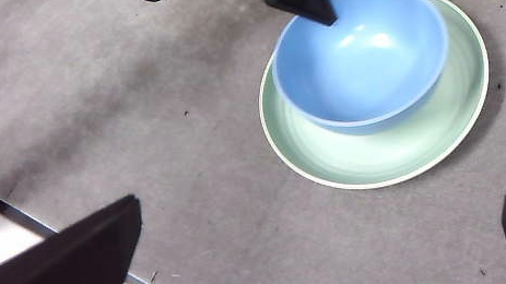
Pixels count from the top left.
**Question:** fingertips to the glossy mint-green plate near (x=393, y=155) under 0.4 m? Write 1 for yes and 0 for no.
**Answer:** 1

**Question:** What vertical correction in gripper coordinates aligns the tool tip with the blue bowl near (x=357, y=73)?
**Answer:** down: 0.073 m

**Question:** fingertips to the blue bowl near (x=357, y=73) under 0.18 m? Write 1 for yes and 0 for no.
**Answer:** 0

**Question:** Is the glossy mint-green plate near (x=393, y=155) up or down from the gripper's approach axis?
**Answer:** down

